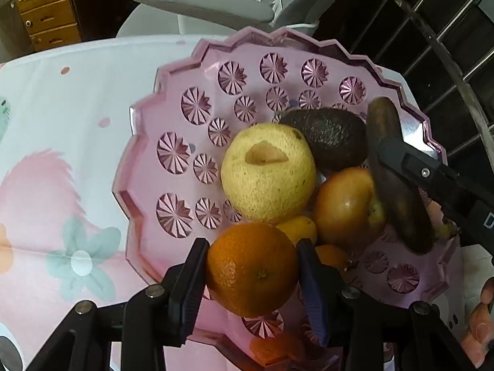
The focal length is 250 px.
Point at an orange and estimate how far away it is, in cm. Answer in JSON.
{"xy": [252, 269], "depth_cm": 9.7}
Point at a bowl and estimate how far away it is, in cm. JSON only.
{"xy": [154, 167], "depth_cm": 14.3}
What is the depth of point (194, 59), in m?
0.165
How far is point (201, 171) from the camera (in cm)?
17.8
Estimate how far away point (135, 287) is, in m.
0.163
